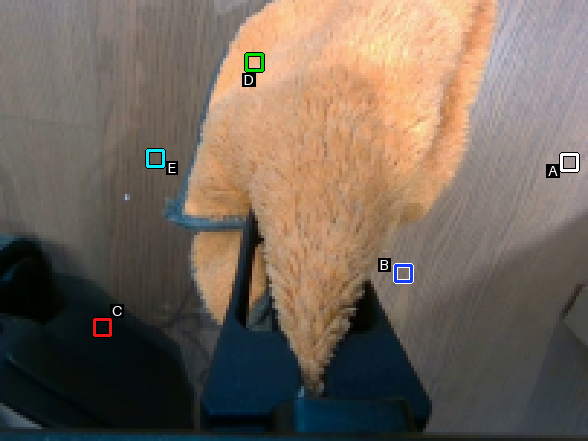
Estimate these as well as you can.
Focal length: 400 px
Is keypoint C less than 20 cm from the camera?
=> no
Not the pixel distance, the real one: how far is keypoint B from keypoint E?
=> 34.7 cm
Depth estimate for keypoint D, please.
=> 12.9 cm
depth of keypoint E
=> 45.1 cm
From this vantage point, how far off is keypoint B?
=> 53.0 cm
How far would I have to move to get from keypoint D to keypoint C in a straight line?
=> 43.7 cm
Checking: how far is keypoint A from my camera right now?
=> 47.4 cm
